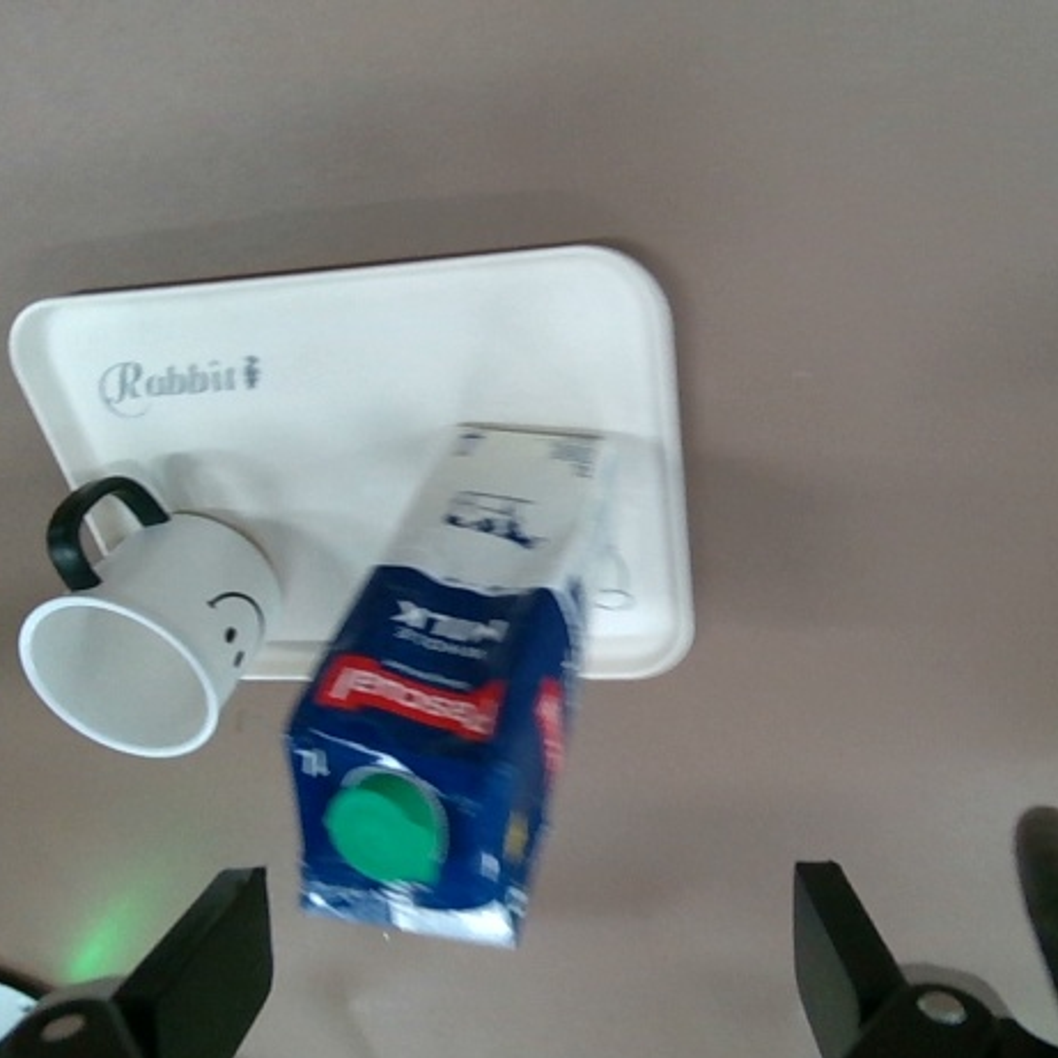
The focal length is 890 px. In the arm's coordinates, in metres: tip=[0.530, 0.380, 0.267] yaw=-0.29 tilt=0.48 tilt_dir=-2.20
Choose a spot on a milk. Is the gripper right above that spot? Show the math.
Milk: pixel (448, 735)
Spot straight below the gripper: (662, 369)
Error right in the picture: about -0.043 m
Error up in the picture: about -0.044 m
Picture right, in the arm's axes = (cos(yaw), sin(yaw)) = (cos(-0.29), sin(-0.29)) = (0.958, -0.286)
Picture up, in the arm's axes = (-sin(yaw), cos(yaw)) = (0.286, 0.958)
Move = error right * picture right + error up * picture up = -0.043 * (0.958, -0.286) + (-0.044) * (0.286, 0.958) = (-0.054, -0.030) m
Target = tip + move = (0.530, 0.380) + (-0.054, -0.030) = (0.476, 0.350) m
Length of the move = sqrt((-0.054)^2 + (-0.030)^2) = 0.062 m
Lined up (within 0.02 m)? 0.062 >= 0.02, so no
